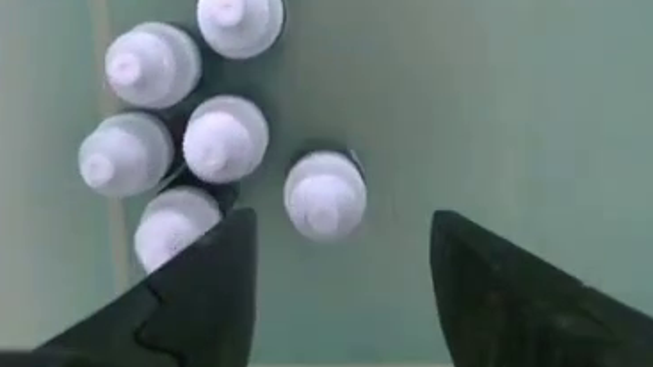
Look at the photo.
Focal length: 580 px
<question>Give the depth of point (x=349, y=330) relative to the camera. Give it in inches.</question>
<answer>7 in.</answer>
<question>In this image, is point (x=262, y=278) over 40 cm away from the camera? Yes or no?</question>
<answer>no</answer>
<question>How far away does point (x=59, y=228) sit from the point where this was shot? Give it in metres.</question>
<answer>0.16 m or so.</answer>
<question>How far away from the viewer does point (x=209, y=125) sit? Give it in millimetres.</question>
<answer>112 mm from the camera.</answer>
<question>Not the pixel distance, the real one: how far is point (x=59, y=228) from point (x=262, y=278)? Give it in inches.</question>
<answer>The distance is about 2 in.</answer>
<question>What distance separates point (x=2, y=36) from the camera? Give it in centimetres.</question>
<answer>15 cm.</answer>
